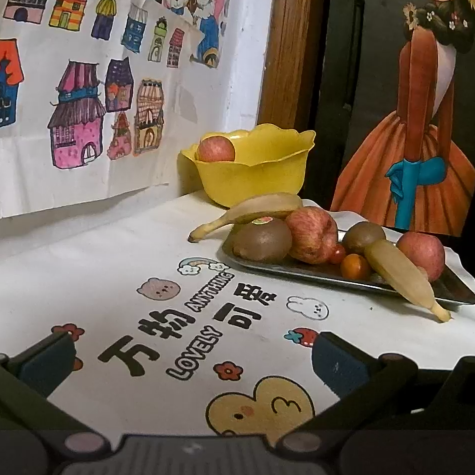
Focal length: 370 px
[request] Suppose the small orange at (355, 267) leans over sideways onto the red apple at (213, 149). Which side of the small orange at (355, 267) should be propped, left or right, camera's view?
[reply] left
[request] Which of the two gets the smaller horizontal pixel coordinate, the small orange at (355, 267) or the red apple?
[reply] the red apple
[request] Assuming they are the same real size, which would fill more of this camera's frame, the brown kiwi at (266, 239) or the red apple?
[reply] the brown kiwi
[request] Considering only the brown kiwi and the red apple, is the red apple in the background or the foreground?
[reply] the background
